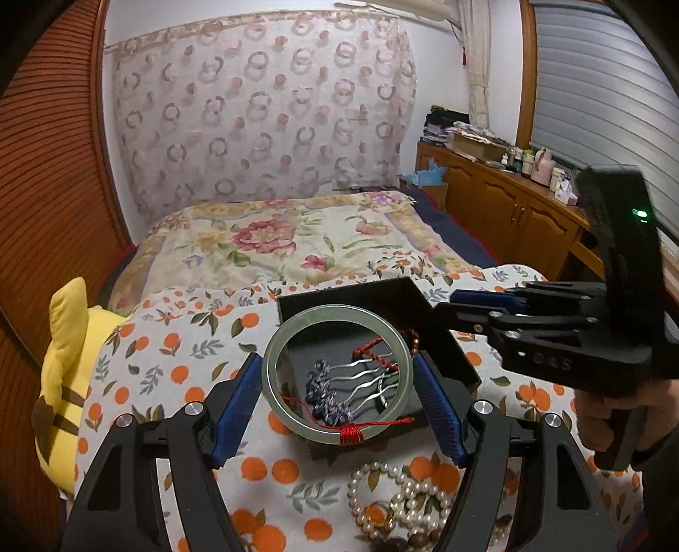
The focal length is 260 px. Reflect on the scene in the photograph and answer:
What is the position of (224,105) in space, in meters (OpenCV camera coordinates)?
(-0.801, -1.283, 1.358)

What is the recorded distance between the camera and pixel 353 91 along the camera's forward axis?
154.4 cm

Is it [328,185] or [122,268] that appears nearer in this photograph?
[122,268]

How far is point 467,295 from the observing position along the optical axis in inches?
7.19

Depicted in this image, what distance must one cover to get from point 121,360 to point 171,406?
0.103 metres

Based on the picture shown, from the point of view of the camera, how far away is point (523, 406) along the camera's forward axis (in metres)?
0.192

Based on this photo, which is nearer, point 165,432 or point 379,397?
point 165,432

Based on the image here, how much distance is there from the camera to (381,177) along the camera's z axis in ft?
6.669

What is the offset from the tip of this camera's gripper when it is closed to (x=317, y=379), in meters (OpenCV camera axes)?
(-0.018, 0.040, 0.078)

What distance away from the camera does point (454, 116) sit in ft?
5.242

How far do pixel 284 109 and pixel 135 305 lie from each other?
163.8cm

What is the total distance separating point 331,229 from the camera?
106.2 cm

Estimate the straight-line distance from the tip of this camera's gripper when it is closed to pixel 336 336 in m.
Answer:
0.128

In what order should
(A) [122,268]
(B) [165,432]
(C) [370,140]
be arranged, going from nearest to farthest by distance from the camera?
(B) [165,432] < (A) [122,268] < (C) [370,140]

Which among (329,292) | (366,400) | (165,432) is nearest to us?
(165,432)

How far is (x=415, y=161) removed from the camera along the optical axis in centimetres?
205.9

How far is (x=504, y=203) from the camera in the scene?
1.287 m

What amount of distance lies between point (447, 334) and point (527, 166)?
183.7 centimetres

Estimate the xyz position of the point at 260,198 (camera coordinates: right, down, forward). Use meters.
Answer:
(-0.618, -0.711, 1.902)

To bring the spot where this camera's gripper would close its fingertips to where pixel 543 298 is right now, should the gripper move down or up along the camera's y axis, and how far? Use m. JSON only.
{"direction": "up", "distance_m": 0.028}

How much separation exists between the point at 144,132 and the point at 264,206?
4.138ft

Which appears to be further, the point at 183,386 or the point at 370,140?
the point at 370,140

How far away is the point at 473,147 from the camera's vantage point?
1.415 metres

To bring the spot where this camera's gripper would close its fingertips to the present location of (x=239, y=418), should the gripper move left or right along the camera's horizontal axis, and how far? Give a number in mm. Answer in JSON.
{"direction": "left", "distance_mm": 36}

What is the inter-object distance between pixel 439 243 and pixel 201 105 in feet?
5.823

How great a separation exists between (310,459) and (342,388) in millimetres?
64

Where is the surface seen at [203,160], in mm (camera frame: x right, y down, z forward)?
(-991, -941, 1556)
